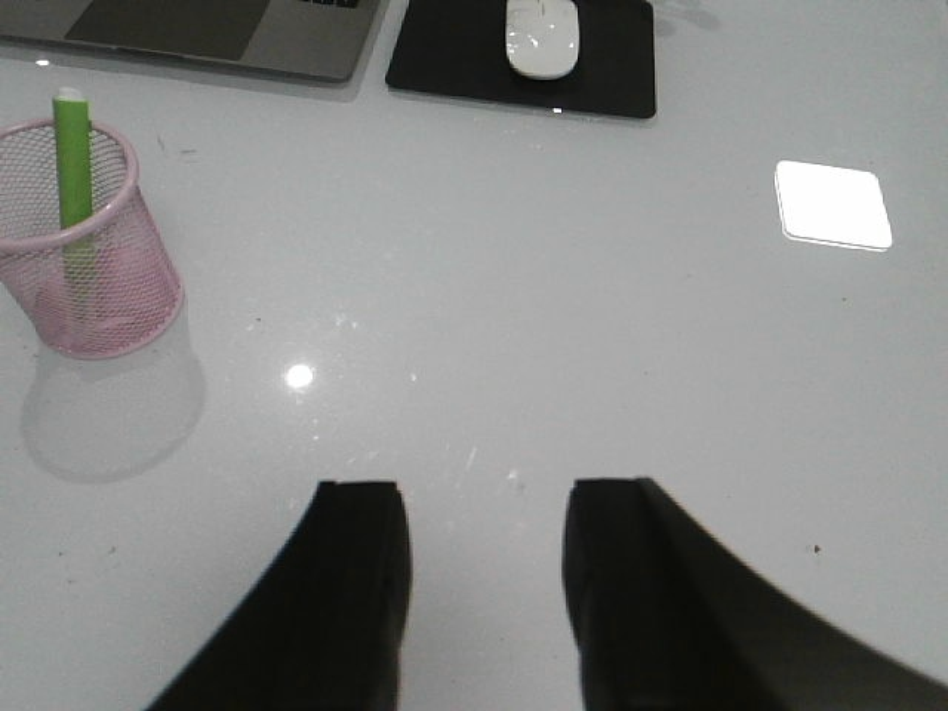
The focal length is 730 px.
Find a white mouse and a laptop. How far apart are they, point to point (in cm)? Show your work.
White mouse: at (541, 25), depth ≈ 57.8 cm
Laptop: at (301, 37), depth ≈ 57.7 cm
Offset in the image plane ≈ 18.9 cm
Depth offset = 57.8 - 57.7 = 0.1 cm
Total distance = √(offset in the image plane² + depth offset²) = √(18.9² + 0.1²) = 18.9 cm
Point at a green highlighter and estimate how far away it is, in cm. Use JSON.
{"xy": [70, 107], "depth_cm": 35.7}
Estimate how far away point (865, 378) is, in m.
0.431
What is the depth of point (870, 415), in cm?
41.6
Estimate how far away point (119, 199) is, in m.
0.347
